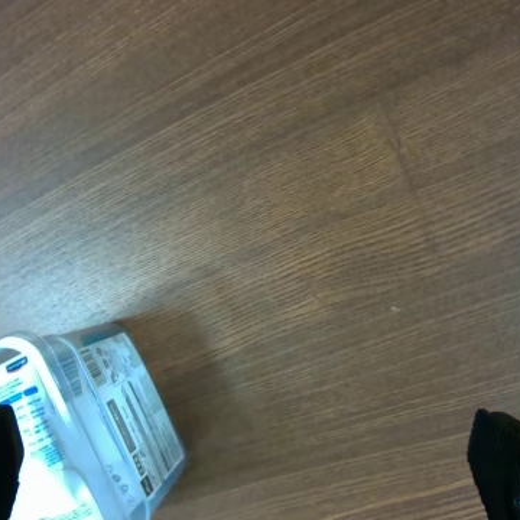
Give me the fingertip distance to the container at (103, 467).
~6.8 inches.
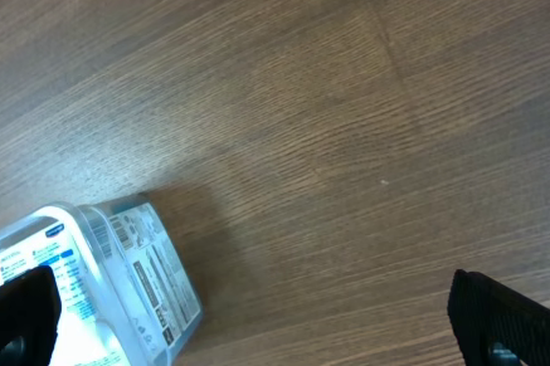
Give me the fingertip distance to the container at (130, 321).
~6.7 inches.
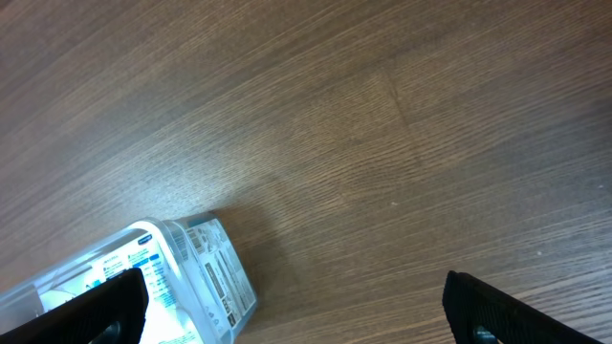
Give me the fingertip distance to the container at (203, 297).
~6.9 inches.
